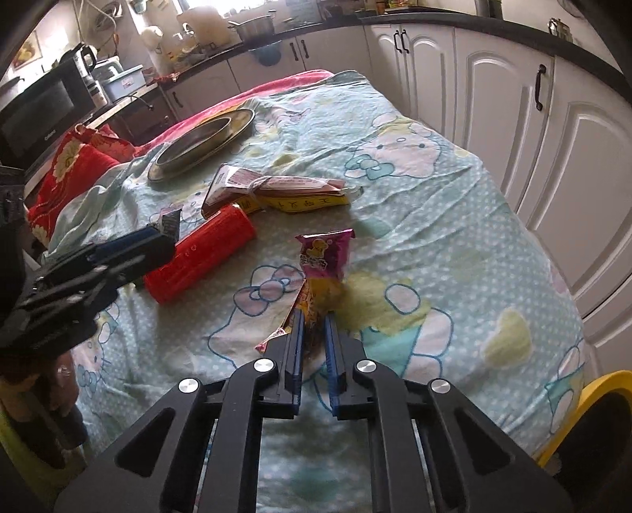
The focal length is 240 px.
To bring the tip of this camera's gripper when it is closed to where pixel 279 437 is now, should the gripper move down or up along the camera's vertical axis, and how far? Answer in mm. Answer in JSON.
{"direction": "down", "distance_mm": 52}

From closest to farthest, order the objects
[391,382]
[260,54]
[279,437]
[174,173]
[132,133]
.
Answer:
1. [391,382]
2. [279,437]
3. [174,173]
4. [260,54]
5. [132,133]

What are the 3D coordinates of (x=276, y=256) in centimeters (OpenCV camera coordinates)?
(-2.5, -0.2, 16.3)

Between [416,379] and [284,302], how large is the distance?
0.279ft

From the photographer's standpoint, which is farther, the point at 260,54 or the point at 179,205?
the point at 260,54

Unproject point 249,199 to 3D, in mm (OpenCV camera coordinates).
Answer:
(-50, -45, 179)

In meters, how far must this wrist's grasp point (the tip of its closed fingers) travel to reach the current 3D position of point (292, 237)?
0.067

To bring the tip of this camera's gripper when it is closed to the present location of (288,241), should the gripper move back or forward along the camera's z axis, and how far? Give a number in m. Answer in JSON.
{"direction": "forward", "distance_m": 0.038}

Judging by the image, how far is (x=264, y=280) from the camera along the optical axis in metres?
0.153

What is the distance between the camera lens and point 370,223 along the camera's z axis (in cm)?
16.0

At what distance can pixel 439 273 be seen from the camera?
12.7 cm

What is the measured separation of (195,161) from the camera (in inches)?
10.88

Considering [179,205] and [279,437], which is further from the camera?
[179,205]

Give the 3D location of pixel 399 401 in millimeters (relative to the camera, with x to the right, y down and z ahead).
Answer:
(25, 43, 60)

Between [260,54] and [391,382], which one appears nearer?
[391,382]

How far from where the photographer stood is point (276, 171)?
0.224 m

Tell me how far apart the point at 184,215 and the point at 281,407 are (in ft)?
0.733

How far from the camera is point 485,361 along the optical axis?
0.090m

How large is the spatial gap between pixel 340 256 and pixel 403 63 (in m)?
1.241

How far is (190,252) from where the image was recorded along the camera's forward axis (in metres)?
0.152

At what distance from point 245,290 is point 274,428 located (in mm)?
87

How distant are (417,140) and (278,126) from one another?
0.177 m

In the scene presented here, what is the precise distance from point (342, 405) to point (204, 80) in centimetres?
162.2

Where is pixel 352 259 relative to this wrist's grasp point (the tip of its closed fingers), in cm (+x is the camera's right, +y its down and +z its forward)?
(2.2, -3.6, 1.8)

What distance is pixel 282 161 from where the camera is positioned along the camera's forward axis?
0.759 ft

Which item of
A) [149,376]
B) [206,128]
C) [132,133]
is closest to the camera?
[149,376]

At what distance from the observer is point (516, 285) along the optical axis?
0.351ft
